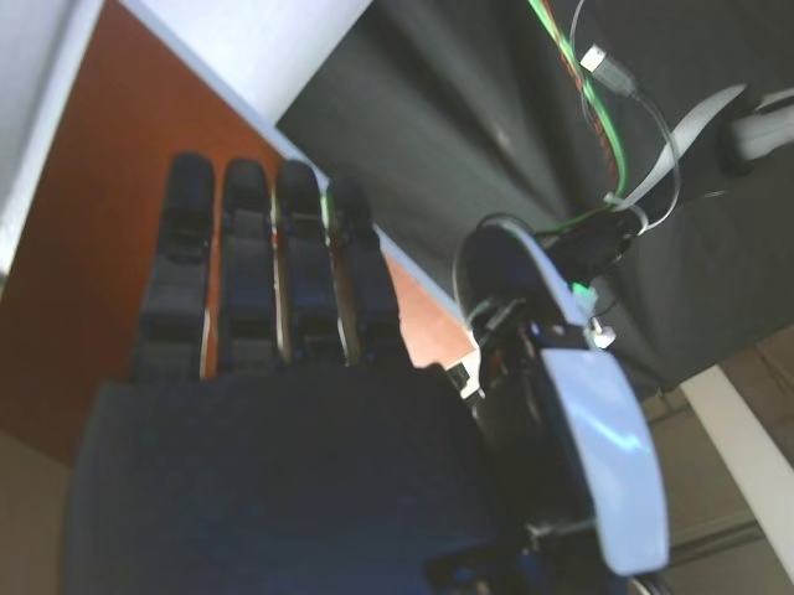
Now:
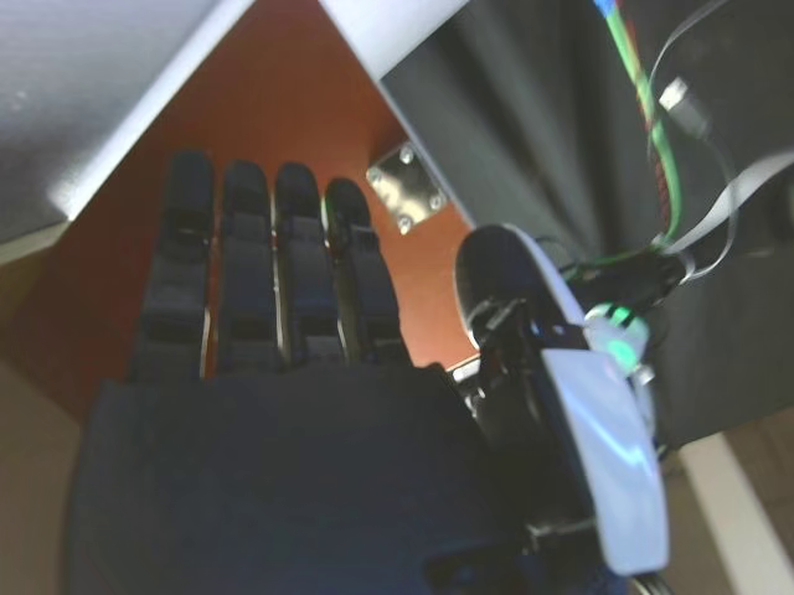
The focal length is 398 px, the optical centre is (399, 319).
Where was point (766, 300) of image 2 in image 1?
[734, 232]
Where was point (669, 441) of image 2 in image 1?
[664, 385]
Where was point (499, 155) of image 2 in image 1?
[449, 133]
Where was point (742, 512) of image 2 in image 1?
[747, 436]
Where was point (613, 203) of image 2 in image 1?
[569, 162]
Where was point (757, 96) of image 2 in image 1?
[694, 30]
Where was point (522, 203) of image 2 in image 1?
[480, 177]
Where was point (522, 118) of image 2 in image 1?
[465, 91]
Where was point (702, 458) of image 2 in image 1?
[703, 390]
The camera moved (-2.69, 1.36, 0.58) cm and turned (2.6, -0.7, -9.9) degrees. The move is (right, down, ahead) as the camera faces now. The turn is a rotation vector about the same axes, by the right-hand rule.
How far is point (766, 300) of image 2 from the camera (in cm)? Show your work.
Match in image 1: (734, 232)
Lens distortion: too large to triangulate
Depth by eye ~ 67.0 cm
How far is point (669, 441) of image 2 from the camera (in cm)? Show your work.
Match in image 1: (664, 385)
Lens distortion: too large to triangulate
Depth by eye ~ 86.2 cm
